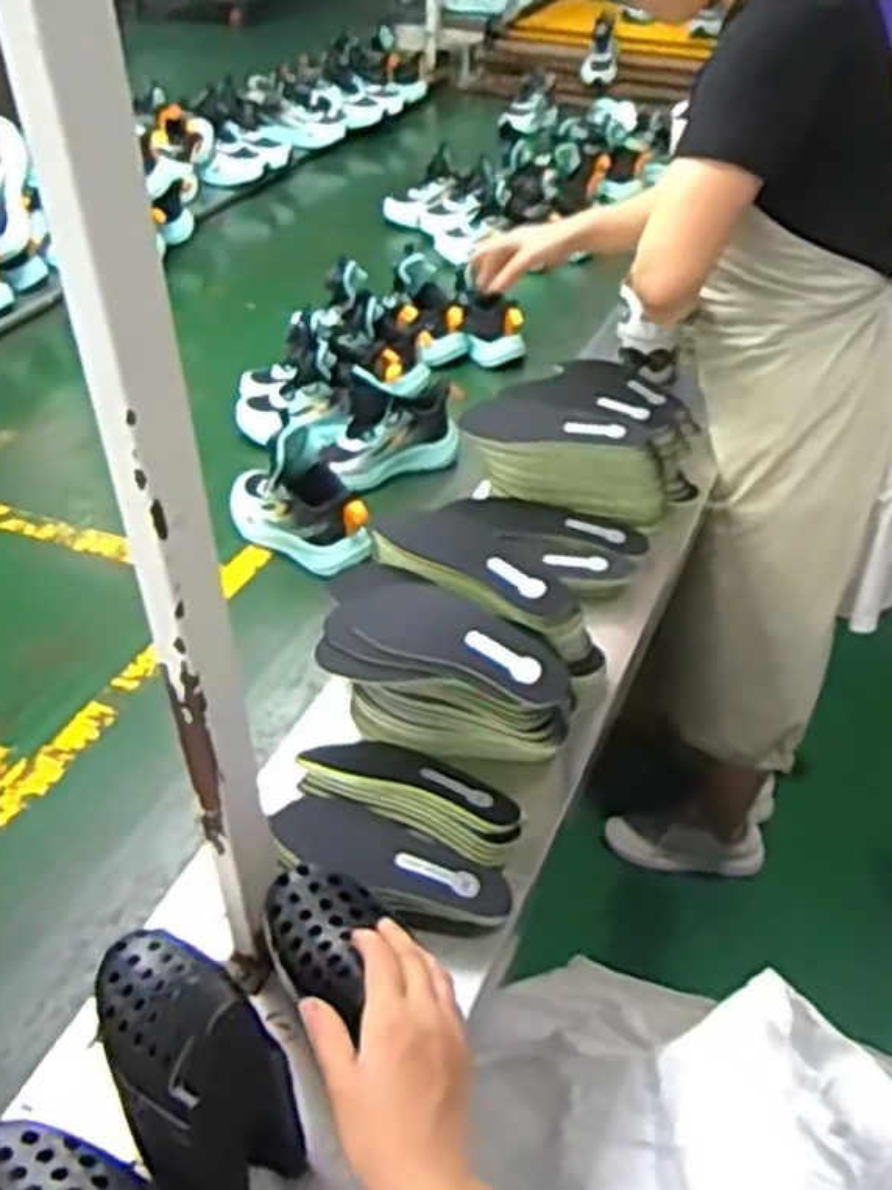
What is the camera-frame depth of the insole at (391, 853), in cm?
74.3
